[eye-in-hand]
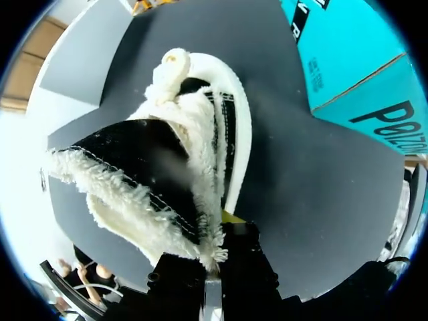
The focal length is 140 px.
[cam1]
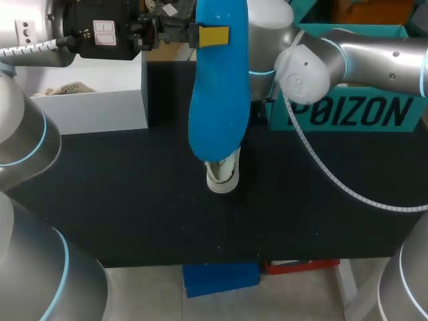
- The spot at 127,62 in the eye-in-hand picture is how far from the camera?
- 7.0 inches
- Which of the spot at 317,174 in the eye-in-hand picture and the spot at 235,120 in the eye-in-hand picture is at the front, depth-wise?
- the spot at 235,120 in the eye-in-hand picture
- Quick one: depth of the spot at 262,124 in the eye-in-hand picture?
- 6.0 inches
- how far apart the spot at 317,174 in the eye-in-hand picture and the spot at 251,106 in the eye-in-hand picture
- 4.7 inches
